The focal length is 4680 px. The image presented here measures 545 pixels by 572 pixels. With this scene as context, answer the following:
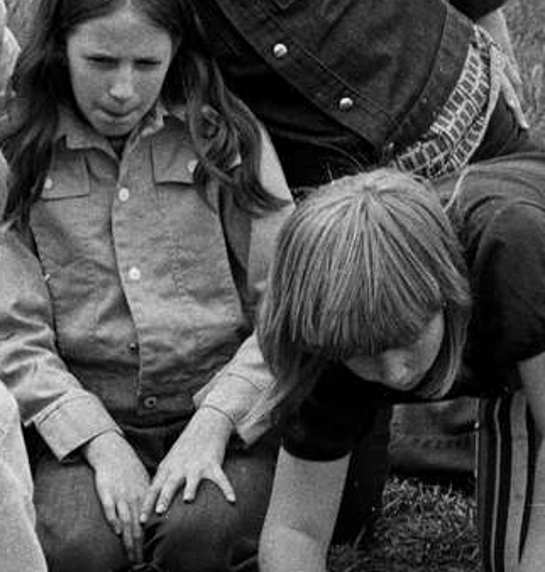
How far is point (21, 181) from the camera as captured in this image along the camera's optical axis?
970cm

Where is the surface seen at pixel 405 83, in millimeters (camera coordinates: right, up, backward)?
(277, 422, -9763)

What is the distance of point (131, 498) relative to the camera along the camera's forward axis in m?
9.41

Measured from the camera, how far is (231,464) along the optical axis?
9.68m

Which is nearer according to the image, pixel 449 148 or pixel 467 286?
pixel 467 286

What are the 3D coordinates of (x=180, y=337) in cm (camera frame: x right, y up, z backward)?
(-19, -11, -971)

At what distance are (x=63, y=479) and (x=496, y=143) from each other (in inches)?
52.1

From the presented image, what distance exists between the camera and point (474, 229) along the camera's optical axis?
8.26 m

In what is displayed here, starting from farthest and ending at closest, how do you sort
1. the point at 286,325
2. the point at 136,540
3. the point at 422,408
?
the point at 422,408
the point at 136,540
the point at 286,325

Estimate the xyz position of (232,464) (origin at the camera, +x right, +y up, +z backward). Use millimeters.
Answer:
(-82, -370, -9680)

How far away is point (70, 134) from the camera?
971 centimetres

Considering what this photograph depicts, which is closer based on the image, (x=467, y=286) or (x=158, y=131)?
(x=467, y=286)

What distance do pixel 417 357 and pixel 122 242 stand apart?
1.82 meters

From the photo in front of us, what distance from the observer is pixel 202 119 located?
9.69 meters

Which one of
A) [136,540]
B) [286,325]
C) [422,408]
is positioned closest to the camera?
[286,325]

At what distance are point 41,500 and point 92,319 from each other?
17.4 inches

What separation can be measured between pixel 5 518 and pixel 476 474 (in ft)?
13.4

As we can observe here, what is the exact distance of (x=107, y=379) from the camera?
388 inches

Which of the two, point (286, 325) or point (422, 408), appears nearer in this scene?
point (286, 325)

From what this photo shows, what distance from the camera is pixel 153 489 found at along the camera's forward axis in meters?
9.44

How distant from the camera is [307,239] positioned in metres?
7.86

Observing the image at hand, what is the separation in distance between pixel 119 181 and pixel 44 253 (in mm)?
233

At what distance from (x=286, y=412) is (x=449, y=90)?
1.59 m
